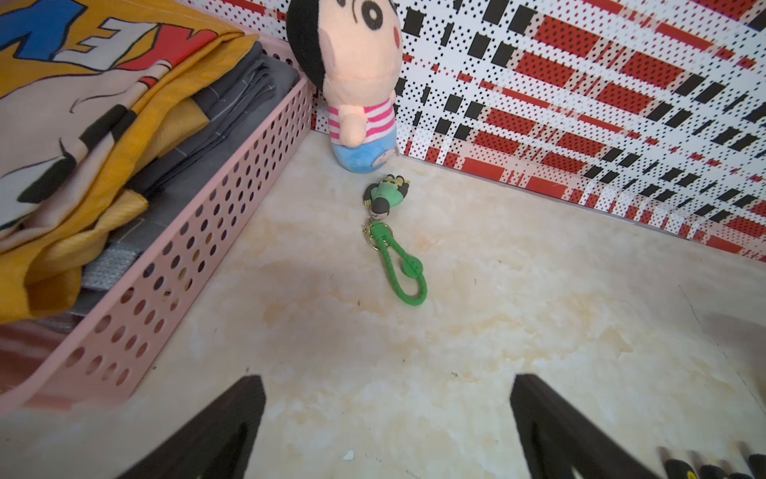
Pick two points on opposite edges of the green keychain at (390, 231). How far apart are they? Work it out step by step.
Real size ≈ 12.9 cm
Opposite edges: (382, 180), (402, 299)
Apparent size = √((402 − 382)² + (299 − 180)²) = 121 px
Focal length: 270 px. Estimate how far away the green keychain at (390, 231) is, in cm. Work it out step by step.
Depth = focal length × real size ÷ apparent size = 270 × 12.9 ÷ 121 = 28.8 cm
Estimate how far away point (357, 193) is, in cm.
31.8
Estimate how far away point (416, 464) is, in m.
0.190
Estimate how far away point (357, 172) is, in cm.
32.5
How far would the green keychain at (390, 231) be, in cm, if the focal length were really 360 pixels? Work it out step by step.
Depth = focal length × real size ÷ apparent size = 360 × 12.9 ÷ 121 = 38.4 cm
